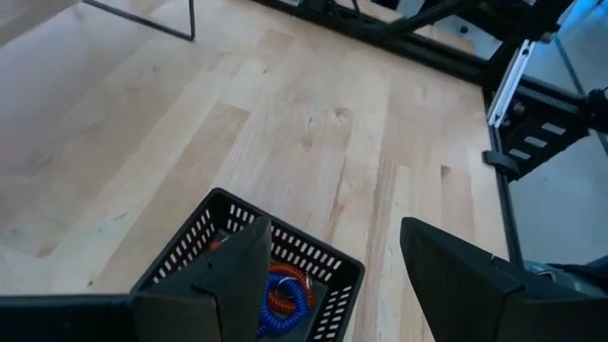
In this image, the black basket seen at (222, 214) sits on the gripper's left.
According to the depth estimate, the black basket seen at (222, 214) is 301 millimeters from the camera.
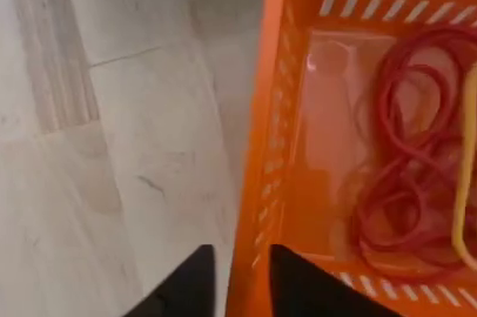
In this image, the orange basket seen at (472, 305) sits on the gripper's right.
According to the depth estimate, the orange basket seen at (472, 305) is 129 millimeters from the camera.
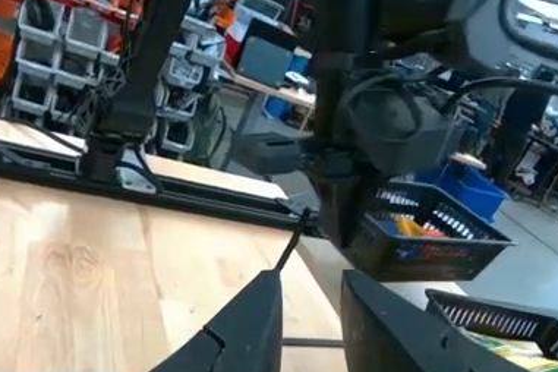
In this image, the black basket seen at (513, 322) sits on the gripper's right.
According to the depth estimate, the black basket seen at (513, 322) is 416 millimeters from the camera.
